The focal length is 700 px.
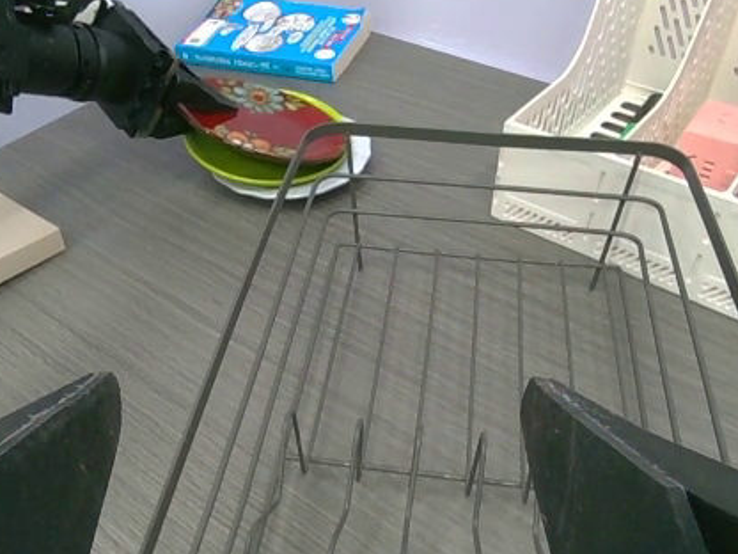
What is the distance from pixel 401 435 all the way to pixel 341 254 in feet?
0.584

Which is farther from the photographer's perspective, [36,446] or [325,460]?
[325,460]

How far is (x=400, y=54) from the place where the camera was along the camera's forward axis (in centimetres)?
81.6

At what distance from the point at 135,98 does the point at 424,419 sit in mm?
340

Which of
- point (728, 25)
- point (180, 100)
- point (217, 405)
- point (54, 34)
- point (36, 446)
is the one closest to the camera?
point (36, 446)

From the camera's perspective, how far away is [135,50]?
1.745ft

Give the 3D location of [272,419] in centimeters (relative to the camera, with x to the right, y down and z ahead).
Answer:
(-6.2, 9.1, 43.7)

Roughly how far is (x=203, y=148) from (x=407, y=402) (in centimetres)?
29.0

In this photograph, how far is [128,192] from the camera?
0.620m

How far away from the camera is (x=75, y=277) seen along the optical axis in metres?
0.536

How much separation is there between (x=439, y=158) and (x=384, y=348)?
0.242 m

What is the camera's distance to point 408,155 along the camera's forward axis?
659 millimetres

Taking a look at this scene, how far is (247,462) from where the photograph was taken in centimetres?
41.3

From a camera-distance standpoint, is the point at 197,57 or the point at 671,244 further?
the point at 197,57

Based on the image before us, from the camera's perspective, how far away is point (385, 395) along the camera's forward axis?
45.1 centimetres

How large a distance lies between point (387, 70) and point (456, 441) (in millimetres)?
491

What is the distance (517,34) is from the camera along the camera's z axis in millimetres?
766

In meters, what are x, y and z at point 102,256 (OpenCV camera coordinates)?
(-0.217, -0.017, 0.555)

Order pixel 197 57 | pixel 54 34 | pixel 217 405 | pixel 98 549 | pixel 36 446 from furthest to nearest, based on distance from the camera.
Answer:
pixel 197 57, pixel 54 34, pixel 217 405, pixel 98 549, pixel 36 446

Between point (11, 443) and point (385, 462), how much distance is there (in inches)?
13.15

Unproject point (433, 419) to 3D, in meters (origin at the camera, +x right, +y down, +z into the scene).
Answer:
(0.040, 0.090, 0.437)

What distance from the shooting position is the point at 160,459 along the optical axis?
415 millimetres
